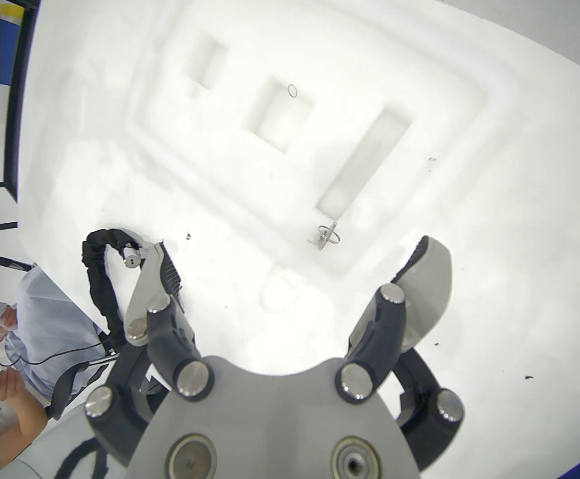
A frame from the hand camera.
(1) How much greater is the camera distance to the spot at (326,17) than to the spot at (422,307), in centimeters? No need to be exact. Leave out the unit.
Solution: 8
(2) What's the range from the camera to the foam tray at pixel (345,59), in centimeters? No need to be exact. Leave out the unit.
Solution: 16
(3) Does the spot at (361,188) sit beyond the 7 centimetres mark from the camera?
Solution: yep
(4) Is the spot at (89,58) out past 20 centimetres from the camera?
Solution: yep
